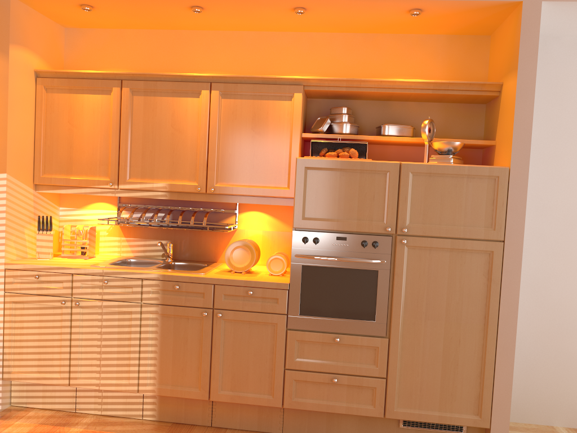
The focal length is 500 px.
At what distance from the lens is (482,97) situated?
10.3 ft

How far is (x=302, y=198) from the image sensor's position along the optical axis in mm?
2911

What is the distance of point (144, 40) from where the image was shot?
3.59 meters

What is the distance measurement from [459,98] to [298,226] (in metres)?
1.35

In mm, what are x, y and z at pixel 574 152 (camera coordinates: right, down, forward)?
(1888, -422, 3299)

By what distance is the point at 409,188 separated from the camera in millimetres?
2844

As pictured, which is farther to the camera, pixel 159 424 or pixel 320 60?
pixel 320 60

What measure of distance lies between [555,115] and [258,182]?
6.58ft

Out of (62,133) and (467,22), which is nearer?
(467,22)

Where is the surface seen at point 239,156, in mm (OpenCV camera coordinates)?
(-318, -387, 3223)

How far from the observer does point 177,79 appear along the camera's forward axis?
10.6ft

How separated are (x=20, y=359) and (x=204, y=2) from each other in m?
2.50

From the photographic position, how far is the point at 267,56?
3495 millimetres

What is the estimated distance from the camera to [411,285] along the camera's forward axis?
9.43ft

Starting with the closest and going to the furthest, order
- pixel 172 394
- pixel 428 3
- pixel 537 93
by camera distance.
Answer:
pixel 428 3 < pixel 172 394 < pixel 537 93

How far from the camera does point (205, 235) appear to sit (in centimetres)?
360

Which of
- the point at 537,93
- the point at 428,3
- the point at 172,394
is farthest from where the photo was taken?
the point at 537,93

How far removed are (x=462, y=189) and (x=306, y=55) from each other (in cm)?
144

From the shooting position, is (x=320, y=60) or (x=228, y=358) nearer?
(x=228, y=358)

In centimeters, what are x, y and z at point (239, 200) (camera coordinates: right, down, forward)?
(-32, -10, 326)

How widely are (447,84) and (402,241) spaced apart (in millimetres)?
1019

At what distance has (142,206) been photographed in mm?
3635

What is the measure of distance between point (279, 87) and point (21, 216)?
188 centimetres
